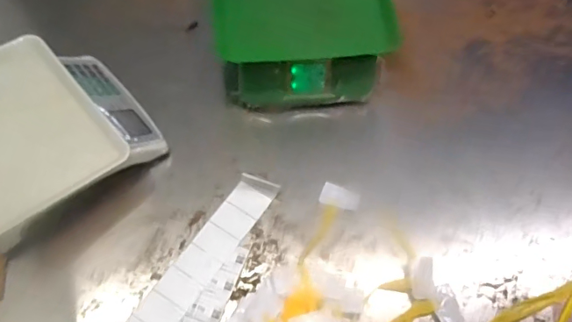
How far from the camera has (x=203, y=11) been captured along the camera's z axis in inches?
37.88

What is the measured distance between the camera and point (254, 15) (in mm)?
814

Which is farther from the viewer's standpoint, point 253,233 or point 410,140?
point 410,140

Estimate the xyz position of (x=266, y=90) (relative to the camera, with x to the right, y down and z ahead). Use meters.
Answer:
(-0.032, -0.116, 0.820)

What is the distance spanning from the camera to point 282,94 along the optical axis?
32.34 inches

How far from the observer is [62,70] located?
755 millimetres

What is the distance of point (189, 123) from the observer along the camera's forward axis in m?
0.830

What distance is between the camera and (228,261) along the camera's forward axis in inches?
27.80

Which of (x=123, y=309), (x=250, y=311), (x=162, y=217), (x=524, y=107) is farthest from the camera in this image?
(x=524, y=107)

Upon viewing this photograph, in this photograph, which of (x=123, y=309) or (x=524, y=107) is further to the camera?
(x=524, y=107)

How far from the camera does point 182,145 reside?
2.663 feet

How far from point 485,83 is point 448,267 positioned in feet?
1.155

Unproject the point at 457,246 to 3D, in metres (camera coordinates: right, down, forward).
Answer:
(0.258, 0.128, 0.719)

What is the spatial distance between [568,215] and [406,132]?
283 millimetres

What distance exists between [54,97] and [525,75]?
786 mm

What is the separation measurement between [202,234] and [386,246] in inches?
10.81

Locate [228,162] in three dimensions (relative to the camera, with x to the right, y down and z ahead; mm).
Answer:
(-92, 4, 793)

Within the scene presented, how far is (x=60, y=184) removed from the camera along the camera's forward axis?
68.3cm

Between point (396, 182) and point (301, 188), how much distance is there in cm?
15.0

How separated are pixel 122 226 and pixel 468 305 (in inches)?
20.47

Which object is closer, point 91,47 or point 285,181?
point 285,181

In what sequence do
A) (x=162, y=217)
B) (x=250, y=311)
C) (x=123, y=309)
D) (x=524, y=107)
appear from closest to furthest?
(x=250, y=311), (x=123, y=309), (x=162, y=217), (x=524, y=107)

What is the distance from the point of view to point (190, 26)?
0.950 m
